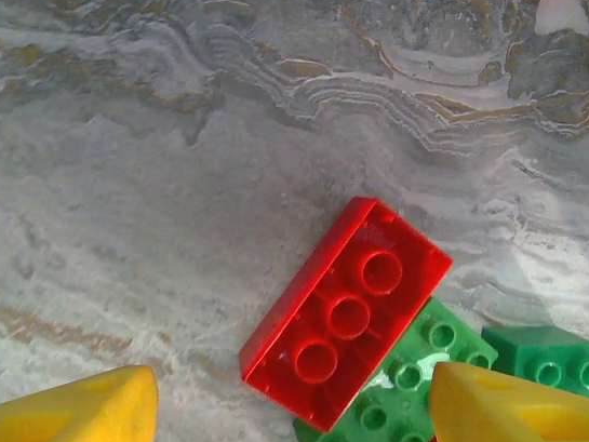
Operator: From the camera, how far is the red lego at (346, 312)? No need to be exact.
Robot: 125 millimeters
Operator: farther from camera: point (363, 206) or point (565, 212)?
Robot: Point (565, 212)
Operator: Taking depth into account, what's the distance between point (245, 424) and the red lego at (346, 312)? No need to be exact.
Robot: 56 millimeters
